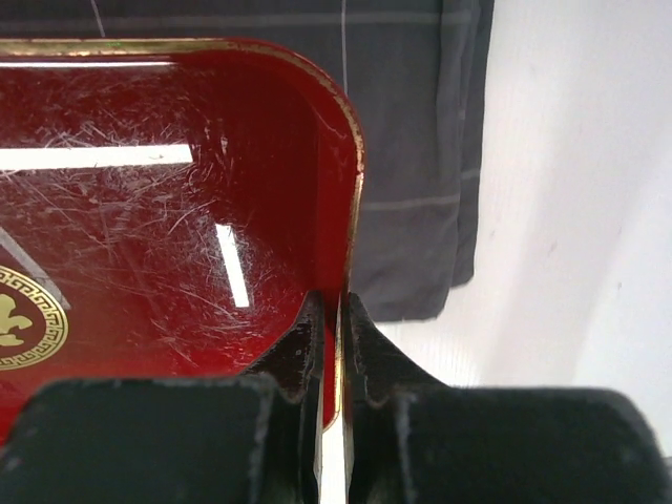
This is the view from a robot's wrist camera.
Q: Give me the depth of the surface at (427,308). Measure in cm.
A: 25.9cm
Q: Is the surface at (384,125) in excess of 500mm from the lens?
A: no
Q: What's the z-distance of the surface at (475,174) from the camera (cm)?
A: 21.9cm
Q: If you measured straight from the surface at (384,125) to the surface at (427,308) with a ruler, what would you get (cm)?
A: 12.1cm
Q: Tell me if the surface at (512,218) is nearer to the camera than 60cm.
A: yes
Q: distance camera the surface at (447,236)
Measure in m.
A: 0.232m
